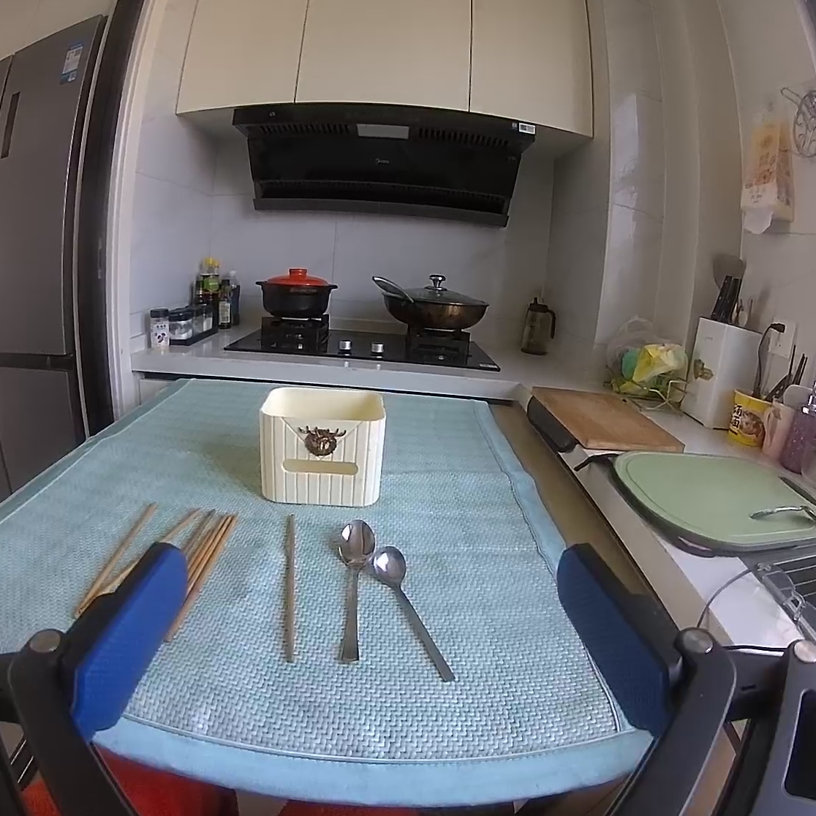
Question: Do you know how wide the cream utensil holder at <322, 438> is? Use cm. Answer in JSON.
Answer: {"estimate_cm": 15.7}

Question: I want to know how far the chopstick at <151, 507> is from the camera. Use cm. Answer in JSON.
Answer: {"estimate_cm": 54.2}

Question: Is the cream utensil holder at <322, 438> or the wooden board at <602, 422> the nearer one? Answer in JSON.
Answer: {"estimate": "cream utensil holder"}

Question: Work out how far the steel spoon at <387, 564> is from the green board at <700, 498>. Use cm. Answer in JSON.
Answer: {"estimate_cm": 43.4}

